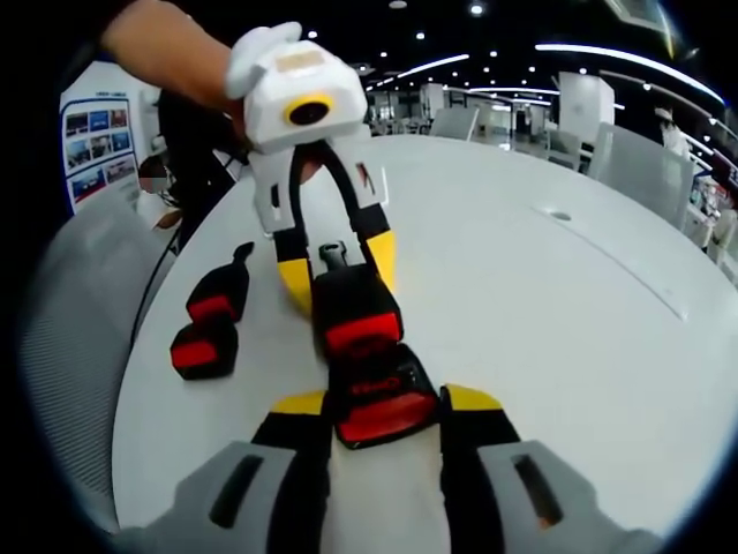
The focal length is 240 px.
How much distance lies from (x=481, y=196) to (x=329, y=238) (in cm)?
25.8

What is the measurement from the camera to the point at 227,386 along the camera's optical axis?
0.434ft

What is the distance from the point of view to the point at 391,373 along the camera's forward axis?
0.353ft

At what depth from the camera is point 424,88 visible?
4.713 meters

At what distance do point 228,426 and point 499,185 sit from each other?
1.761ft

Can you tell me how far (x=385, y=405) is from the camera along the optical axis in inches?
3.78

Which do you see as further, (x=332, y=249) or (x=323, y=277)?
(x=332, y=249)

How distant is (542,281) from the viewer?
18.6cm

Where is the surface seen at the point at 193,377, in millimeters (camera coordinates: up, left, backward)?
(-69, 132, -126)

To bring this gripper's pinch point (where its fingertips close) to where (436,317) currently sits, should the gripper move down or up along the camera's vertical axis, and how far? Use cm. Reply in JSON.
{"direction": "up", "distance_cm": 3.6}

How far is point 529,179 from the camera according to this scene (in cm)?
46.0

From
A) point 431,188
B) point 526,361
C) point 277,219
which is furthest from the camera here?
point 431,188

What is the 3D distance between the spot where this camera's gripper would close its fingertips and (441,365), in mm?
38

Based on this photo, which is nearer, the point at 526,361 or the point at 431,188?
the point at 526,361

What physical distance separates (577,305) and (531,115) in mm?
6546

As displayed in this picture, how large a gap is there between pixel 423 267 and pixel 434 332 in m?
0.077

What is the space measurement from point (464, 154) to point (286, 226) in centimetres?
77.8

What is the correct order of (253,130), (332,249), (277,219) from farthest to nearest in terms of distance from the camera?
(332,249), (277,219), (253,130)

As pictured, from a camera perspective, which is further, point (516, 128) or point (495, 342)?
point (516, 128)

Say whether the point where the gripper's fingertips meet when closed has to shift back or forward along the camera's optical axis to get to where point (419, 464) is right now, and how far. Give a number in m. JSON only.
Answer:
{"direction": "back", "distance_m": 0.033}

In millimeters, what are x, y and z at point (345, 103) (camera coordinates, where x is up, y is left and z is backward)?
(91, 17, -99)

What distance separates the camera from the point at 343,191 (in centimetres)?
16.7

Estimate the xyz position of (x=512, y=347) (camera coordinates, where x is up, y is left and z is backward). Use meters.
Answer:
(-0.044, -0.089, -0.139)

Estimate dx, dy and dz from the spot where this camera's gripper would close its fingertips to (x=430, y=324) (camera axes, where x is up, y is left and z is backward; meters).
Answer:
(0.032, -0.032, -0.039)

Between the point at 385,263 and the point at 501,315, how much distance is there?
0.309ft

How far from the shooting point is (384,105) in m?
5.047

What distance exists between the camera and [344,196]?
16.9cm
